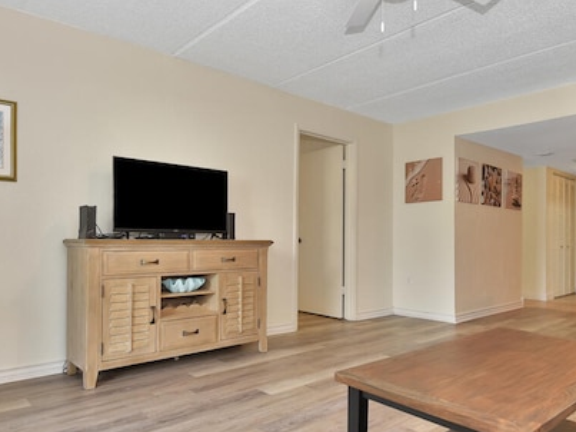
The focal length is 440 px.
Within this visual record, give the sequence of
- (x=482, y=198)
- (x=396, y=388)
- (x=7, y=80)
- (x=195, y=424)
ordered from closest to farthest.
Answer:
(x=396, y=388) < (x=195, y=424) < (x=7, y=80) < (x=482, y=198)

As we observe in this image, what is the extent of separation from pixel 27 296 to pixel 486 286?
495cm

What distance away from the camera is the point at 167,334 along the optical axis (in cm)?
315

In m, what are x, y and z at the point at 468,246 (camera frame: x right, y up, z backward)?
(2.17, -0.37, -5.15)

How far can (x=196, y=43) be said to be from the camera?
352 cm

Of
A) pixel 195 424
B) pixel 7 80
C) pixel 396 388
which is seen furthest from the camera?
pixel 7 80

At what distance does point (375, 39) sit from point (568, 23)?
131 cm

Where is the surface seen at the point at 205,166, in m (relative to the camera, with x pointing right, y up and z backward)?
(-0.72, 0.43, -3.96)

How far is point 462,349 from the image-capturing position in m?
1.82

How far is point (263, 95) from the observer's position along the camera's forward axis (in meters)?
4.40

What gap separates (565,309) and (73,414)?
617 centimetres

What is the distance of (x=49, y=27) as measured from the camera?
127 inches

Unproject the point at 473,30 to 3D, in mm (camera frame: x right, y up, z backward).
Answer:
(1330, 1315, -3114)

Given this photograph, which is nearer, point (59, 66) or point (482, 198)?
point (59, 66)

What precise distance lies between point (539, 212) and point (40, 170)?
7.05 m

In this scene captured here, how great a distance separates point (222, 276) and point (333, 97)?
7.71ft

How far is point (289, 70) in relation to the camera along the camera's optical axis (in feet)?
13.1

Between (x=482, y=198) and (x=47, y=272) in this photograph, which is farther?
(x=482, y=198)

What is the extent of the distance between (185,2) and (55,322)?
7.67 feet

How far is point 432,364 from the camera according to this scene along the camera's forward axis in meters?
1.60

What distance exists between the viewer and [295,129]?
4639 mm

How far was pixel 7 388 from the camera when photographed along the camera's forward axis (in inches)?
112

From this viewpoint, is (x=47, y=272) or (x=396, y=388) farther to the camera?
(x=47, y=272)
